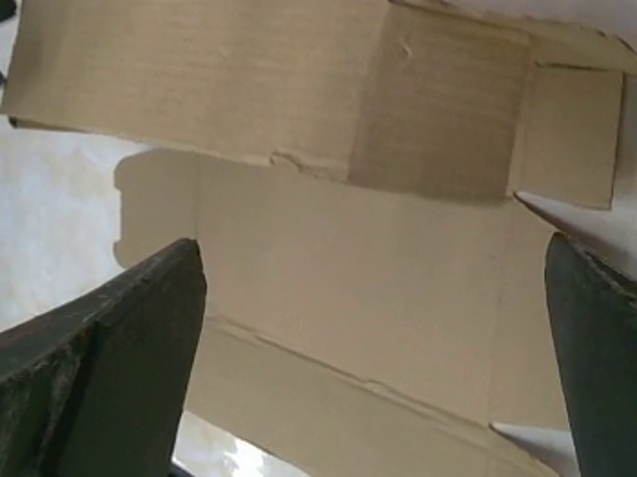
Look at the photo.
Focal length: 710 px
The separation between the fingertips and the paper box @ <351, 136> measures 4 centimeters.
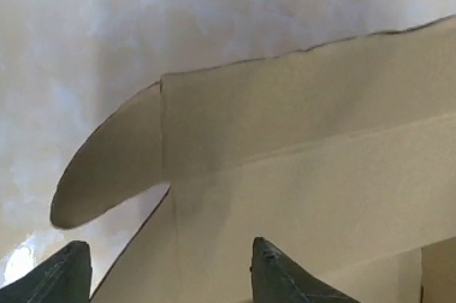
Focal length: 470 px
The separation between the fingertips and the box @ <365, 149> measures 8 centimeters.
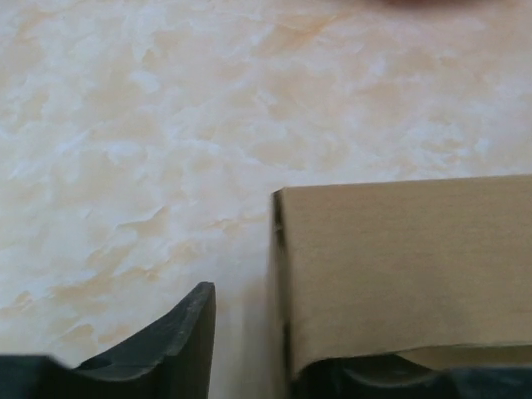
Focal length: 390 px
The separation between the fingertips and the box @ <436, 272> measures 8 centimeters.
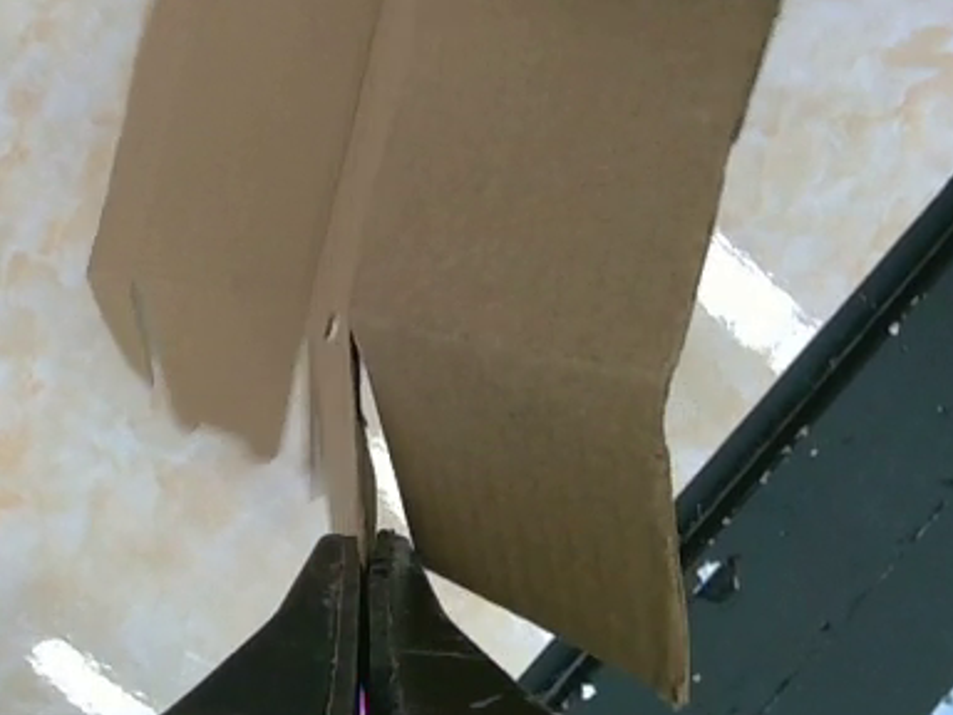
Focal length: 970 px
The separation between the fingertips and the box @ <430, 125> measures 6 centimeters.
